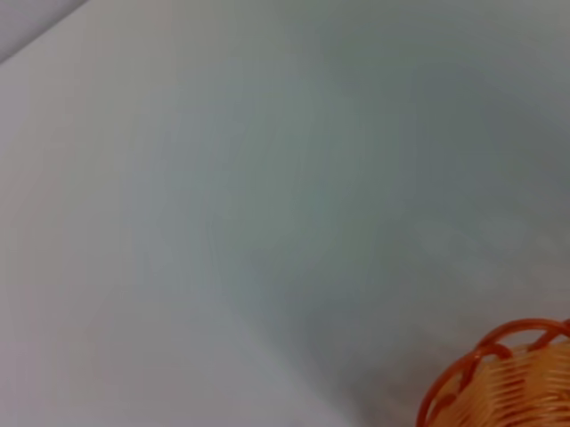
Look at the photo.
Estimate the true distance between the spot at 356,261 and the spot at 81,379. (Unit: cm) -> 12.7
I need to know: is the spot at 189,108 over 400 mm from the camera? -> no
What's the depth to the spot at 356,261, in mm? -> 241
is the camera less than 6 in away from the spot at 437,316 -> no
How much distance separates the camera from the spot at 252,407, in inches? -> 8.7
